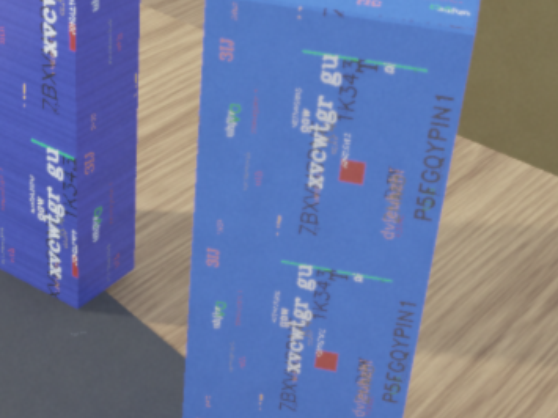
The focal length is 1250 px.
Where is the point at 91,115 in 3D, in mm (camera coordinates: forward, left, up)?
(479, 72, 36)

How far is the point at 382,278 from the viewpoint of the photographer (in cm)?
34.4

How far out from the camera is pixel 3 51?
0.478 meters

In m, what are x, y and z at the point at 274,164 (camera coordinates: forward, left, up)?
(0.331, 0.001, 0.012)

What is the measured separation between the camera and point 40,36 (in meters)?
0.463

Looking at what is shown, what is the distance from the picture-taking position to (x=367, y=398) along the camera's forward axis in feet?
1.206

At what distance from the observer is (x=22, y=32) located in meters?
0.467

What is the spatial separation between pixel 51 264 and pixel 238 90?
22.1 cm

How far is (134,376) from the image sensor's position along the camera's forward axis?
490 millimetres

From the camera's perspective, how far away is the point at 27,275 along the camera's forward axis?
1.741 feet

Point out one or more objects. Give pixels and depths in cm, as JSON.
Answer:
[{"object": "box", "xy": [316, 227], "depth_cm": 33.9}]

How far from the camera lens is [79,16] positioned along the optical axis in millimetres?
450
